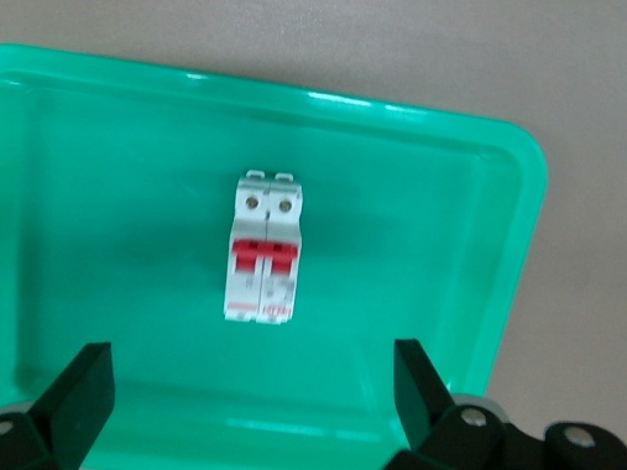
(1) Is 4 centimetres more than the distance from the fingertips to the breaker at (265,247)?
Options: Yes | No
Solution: No
